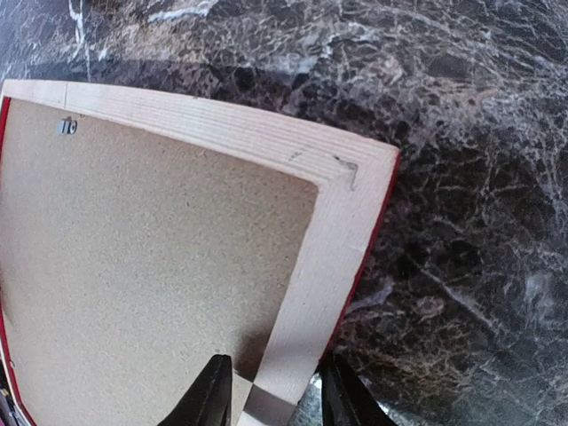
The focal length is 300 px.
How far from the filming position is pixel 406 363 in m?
0.085

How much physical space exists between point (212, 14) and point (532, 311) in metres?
0.162

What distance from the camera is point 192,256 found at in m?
0.109

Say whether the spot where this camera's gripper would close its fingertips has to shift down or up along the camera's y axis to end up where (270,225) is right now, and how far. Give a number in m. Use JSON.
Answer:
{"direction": "up", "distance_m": 0.048}

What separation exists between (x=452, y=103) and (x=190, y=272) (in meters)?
0.106

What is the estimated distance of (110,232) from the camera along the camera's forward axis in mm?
127

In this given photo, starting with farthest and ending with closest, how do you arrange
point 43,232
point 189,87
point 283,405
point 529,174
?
point 43,232, point 189,87, point 283,405, point 529,174

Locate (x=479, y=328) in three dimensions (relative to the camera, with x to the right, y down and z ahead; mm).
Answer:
(63, 36, 75)

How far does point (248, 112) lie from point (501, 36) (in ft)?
0.284

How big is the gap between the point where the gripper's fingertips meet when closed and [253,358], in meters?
0.011

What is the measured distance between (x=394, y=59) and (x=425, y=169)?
0.117 ft

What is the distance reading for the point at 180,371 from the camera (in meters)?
0.113

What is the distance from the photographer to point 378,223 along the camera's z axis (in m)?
0.079

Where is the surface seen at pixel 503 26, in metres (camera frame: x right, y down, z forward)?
(0.073, -0.060, 0.065)

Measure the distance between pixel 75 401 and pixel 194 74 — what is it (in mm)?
229

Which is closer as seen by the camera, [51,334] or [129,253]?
[129,253]

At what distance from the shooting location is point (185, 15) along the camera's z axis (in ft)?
0.378

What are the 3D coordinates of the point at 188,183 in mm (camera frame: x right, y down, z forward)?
(-32, -11, 108)

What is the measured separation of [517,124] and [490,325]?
61 mm

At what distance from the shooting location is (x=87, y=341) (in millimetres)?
141

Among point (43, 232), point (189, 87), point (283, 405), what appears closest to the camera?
point (283, 405)

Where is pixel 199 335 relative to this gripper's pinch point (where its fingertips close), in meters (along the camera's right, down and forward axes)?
(-0.030, -0.005, 0.015)

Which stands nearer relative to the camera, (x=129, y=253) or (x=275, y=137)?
(x=275, y=137)

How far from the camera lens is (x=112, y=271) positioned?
12.7 cm

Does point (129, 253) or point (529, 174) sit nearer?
point (529, 174)

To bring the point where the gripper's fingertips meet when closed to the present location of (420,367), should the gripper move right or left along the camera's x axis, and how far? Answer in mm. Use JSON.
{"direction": "right", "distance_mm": 47}

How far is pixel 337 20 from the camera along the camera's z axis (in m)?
0.088
